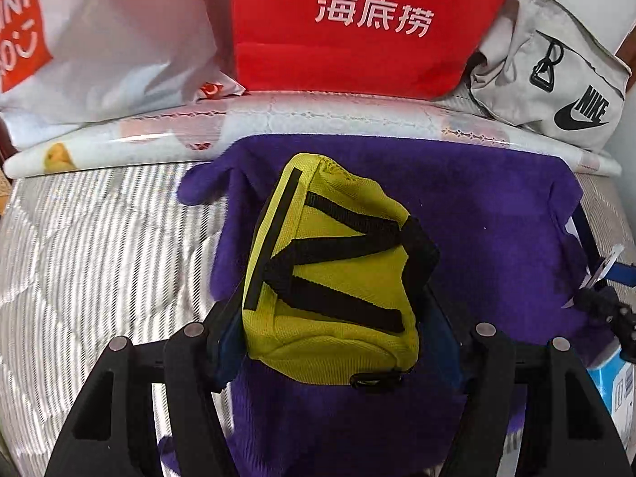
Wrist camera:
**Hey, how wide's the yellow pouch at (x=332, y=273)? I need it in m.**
approx. 0.064 m

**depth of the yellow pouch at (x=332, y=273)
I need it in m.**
approx. 0.098 m

